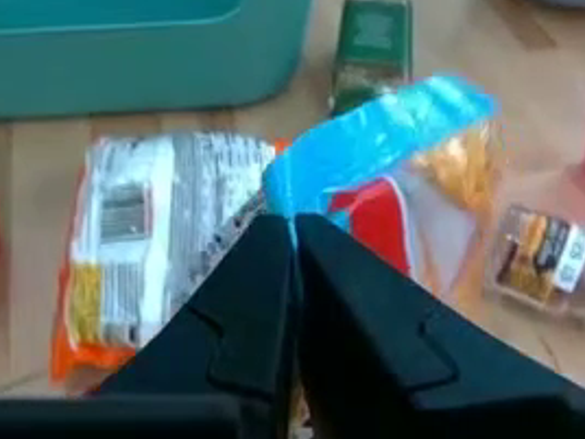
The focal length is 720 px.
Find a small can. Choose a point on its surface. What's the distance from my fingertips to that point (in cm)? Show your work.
Where the fingertips would meet: pixel (304, 255), depth ≈ 10.9 cm
Small can: pixel (374, 64), depth ≈ 39.0 cm
Forward = object depth - fingertip depth = 39.0 - 10.9 = 28.1 cm
Right of the fingertips ≈ 6.5 cm
Down from the fingertips ≈ -5.6 cm
Total distance = √(forward² + right² + down²) = √(28.1² + 6.5² + (-5.6)²) = 29.4 cm
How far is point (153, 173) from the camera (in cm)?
34.0
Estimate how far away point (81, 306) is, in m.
0.298
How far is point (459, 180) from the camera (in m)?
0.149
